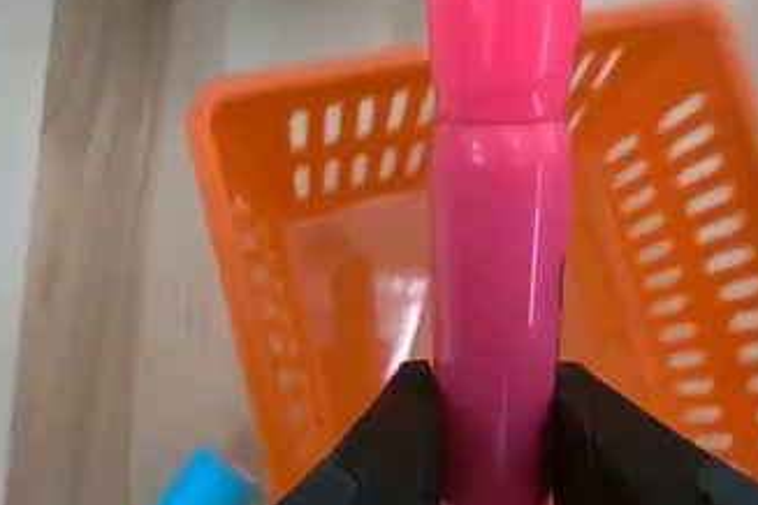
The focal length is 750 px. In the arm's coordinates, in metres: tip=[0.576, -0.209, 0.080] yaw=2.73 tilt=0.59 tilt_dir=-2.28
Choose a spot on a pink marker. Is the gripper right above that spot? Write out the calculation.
Pink marker: at (501, 140)
Spot straight below the gripper: (492, 386)
Offset right in the picture ~ -0.007 m
Offset up in the picture ~ 0.026 m
Picture right, in the arm's axes = (cos(yaw), sin(yaw)) = (cos(2.73), sin(2.73)) = (-0.916, 0.400)
Picture up, in the arm's axes = (-sin(yaw), cos(yaw)) = (-0.400, -0.916)
Move = offset right * picture right + offset up * picture up = -0.007 * (-0.916, 0.400) + 0.026 * (-0.400, -0.916) = (-0.004, -0.027) m
New position = tip + move = (0.576, -0.209) + (-0.004, -0.027) = (0.572, -0.236) m
Length of the move = sqrt((-0.004)**2 + (-0.027)**2) = 0.027 m
Lined up (within 0.02 m)? 0.027 >= 0.02, so no
